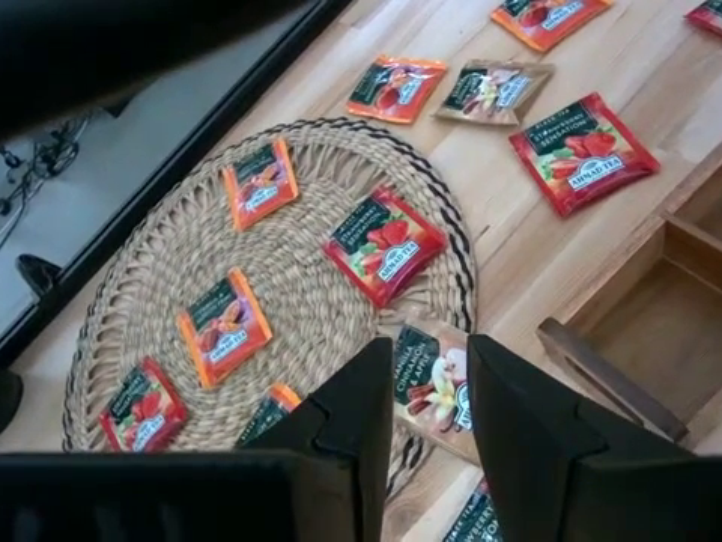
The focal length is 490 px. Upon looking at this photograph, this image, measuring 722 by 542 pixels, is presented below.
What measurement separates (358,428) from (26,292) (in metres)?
0.552

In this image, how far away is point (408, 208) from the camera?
1.121ft

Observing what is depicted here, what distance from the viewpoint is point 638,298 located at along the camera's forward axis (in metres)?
0.246

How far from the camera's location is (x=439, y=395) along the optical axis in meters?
0.271

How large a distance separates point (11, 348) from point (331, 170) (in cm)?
37.3

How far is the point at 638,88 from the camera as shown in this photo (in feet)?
1.010

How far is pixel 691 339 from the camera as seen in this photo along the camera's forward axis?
227mm

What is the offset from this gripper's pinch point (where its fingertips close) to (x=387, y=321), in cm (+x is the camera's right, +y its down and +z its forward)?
(0.1, 1.3, 20.9)

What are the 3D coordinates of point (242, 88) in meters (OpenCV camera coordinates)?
(-0.118, -0.183, 0.496)

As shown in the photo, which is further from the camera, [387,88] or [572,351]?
[387,88]

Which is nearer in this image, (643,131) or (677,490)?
(677,490)

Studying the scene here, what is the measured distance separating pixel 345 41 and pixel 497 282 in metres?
0.313

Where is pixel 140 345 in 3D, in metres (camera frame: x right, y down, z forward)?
(-0.186, 0.063, 0.421)

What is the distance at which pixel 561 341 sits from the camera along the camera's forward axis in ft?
0.667

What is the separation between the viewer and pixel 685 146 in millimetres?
276

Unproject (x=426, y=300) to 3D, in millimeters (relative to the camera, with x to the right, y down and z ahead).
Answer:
(42, 19, 309)

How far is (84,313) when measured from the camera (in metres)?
0.486

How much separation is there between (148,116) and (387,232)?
2.437 metres

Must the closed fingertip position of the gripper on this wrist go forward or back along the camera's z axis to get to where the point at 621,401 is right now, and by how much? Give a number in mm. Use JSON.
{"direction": "forward", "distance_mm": 74}

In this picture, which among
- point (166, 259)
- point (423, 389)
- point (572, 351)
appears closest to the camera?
point (572, 351)

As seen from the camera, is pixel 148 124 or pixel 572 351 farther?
pixel 148 124

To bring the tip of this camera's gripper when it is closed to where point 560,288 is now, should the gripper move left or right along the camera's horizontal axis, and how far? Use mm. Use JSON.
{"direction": "right", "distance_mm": 100}

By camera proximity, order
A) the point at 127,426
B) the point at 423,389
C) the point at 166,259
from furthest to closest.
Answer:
the point at 166,259 → the point at 127,426 → the point at 423,389

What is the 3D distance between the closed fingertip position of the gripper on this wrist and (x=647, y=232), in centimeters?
16.5

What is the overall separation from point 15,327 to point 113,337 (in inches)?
5.22

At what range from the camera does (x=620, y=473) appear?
4.8cm

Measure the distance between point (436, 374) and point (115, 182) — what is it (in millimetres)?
2376
